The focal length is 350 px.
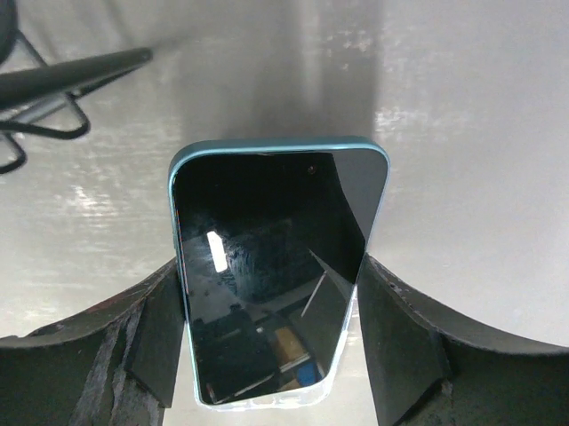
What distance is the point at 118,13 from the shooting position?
0.113 meters

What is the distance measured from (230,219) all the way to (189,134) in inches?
1.62

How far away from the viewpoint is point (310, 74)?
12.3cm

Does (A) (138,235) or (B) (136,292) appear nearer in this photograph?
(B) (136,292)

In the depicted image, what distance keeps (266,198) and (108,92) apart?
0.232 feet

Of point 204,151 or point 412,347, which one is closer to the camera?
point 412,347

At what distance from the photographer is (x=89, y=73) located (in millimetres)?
72

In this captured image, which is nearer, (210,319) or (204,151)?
(204,151)

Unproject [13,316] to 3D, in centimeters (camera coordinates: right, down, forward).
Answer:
(-14.4, 5.4, 18.3)

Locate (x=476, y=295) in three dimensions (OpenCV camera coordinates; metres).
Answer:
(0.097, 0.040, 0.174)

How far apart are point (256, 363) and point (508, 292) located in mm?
129

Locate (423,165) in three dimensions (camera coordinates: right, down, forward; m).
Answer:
(0.056, -0.020, 0.139)

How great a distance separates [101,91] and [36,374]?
10.6 centimetres

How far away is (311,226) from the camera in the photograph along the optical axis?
0.125 m

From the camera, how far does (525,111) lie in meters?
0.129

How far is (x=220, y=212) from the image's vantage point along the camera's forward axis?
115 millimetres

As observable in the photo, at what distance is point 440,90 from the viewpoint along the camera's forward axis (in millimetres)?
125

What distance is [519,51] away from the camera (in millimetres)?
119

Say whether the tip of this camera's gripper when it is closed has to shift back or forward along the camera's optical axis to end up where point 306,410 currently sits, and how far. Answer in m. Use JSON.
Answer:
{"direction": "forward", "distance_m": 0.075}

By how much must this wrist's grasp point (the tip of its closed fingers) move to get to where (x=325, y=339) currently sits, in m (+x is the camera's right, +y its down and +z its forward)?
(0.022, 0.036, 0.008)

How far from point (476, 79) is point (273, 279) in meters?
0.104

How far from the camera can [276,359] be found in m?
0.156

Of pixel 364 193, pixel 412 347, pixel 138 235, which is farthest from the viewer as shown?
pixel 138 235

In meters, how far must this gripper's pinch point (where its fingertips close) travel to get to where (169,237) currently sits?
0.050

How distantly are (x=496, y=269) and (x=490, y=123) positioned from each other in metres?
0.074

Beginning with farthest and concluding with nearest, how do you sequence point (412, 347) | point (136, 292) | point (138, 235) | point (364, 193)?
1. point (138, 235)
2. point (364, 193)
3. point (136, 292)
4. point (412, 347)

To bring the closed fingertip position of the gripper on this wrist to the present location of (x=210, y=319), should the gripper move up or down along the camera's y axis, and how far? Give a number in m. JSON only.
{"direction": "down", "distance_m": 0.021}
